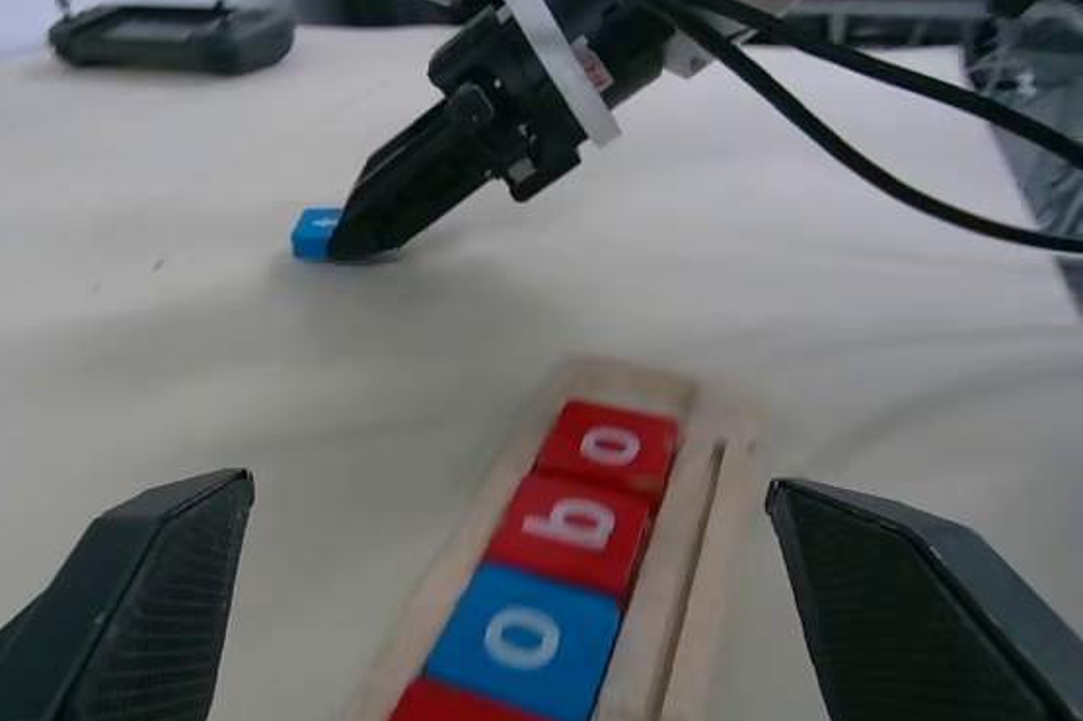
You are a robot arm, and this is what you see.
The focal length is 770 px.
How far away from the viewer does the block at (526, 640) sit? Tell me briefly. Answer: Roughly 14.2 cm.
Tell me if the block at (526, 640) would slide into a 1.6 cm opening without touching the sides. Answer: No
